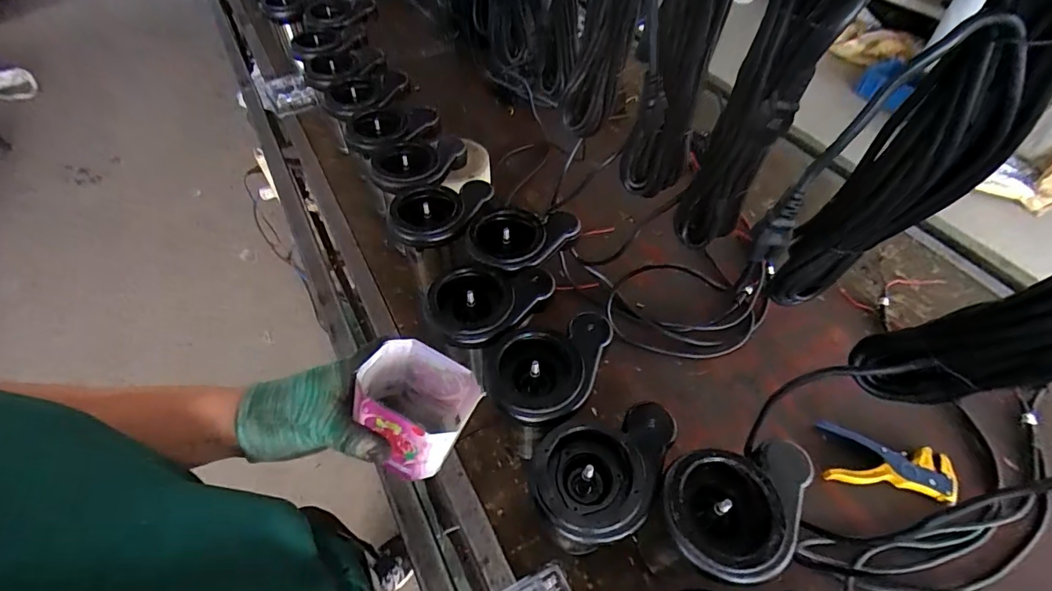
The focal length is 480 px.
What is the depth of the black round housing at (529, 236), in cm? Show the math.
Endpoints: (465, 233), (580, 233)
Physical size: about 16.4 cm
Size in pixels = 580 - 465 = 115 px
Depth = focal length * physical size / size in pixels = 480 * 16.4 / 115 = 68.5 cm
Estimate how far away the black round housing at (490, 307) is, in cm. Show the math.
Endpoints: (438, 333), (544, 270)
Physical size: about 16.3 cm
Size in pixels = sqrt((544 - 438)^2 + (333 - 270)^2) = 123 px
Depth = focal length * physical size / size in pixels = 480 * 16.3 / 123 = 63.6 cm
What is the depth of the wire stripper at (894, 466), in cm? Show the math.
Endpoints: (822, 472), (958, 499)
Physical size: about 19.2 cm
Size in pixels = sqrt((958 - 822)^2 + (499 - 472)^2) = 139 px
Depth = focal length * physical size / size in pixels = 480 * 19.2 / 139 = 66.3 cm
